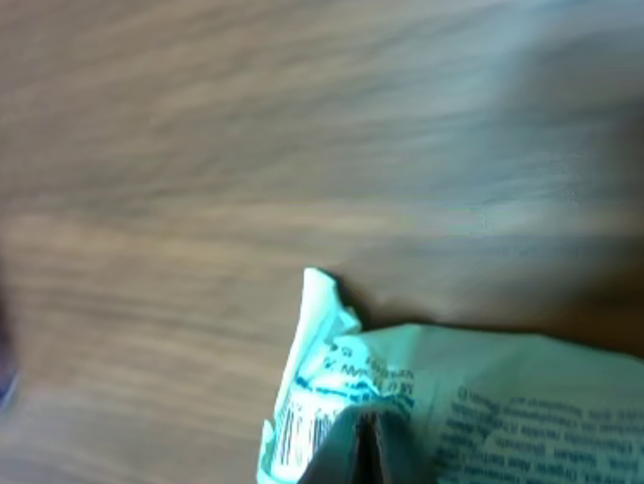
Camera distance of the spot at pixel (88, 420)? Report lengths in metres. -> Approximately 0.155 m
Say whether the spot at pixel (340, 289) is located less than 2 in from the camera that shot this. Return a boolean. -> False
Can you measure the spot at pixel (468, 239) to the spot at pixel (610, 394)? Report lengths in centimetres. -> Approximately 3.4 cm
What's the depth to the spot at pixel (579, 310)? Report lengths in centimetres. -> Approximately 9.3 cm
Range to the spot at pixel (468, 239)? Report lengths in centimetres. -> Approximately 9.9 cm
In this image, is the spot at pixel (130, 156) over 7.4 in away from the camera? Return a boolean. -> False
